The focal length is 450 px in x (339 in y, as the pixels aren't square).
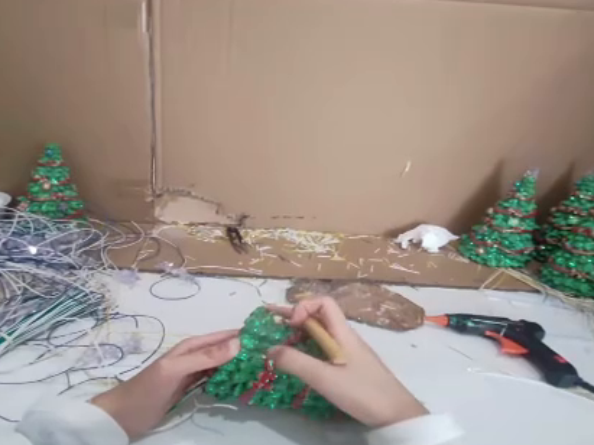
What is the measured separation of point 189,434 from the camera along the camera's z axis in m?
0.342

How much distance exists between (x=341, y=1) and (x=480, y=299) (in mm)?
525

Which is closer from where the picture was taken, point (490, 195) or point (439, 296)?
point (439, 296)

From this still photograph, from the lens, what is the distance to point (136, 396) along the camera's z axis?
30.5cm

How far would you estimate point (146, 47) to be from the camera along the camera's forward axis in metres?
0.574

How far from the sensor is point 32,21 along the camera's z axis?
54.3 centimetres

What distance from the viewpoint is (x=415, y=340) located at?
1.635ft

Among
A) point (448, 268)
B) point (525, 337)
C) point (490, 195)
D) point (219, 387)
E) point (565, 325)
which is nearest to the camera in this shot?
point (219, 387)

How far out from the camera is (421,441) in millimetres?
274

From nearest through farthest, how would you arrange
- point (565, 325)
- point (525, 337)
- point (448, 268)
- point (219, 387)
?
point (219, 387) → point (525, 337) → point (565, 325) → point (448, 268)

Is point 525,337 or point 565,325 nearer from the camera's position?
point 525,337

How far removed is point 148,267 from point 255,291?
0.479 feet

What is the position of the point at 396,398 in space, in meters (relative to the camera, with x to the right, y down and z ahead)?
(0.062, 0.148, 0.296)

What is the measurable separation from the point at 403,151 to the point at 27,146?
0.559m

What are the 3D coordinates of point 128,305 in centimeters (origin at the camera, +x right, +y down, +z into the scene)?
(-19.2, 12.5, 50.1)

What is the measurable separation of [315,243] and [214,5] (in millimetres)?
451

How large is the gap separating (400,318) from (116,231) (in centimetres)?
43.5

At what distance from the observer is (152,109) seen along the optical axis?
62.3 cm

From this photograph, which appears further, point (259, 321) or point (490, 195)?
point (490, 195)

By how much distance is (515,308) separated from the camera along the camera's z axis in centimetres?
58.1

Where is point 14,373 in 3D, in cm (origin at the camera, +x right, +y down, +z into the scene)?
(-24.6, 17.5, 37.6)

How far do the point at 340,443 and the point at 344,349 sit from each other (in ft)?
0.384

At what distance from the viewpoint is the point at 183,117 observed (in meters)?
0.634
